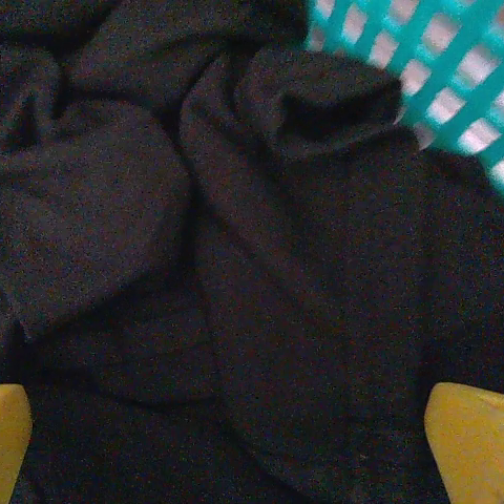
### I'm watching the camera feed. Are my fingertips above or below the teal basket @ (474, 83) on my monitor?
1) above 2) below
2) below

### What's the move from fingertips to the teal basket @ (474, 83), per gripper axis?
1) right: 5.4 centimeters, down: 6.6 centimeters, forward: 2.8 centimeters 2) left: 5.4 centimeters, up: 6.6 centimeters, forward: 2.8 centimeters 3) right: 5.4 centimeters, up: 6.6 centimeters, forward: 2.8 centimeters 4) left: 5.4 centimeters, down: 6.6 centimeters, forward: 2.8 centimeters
3) right: 5.4 centimeters, up: 6.6 centimeters, forward: 2.8 centimeters

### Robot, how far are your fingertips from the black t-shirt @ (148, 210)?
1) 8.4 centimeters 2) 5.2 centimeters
2) 5.2 centimeters

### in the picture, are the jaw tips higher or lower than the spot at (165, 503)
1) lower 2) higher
2) higher

